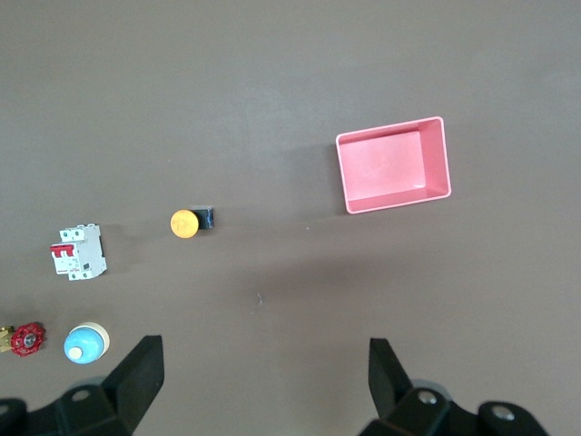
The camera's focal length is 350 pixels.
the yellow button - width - 1.5 inches
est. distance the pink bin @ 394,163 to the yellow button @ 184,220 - 12.6 inches
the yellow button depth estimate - 18.7 inches
